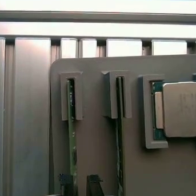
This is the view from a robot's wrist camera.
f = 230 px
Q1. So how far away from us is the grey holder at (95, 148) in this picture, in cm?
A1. approximately 18.8 centimetres

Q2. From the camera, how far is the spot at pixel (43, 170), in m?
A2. approximately 0.188 metres

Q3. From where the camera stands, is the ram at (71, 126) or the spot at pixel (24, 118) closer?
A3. the ram at (71, 126)

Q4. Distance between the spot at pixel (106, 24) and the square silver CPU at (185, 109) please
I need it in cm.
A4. approximately 9.7 centimetres

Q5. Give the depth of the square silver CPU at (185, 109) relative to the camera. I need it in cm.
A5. approximately 18.4 centimetres

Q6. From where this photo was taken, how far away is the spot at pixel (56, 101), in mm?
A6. approximately 188 millimetres

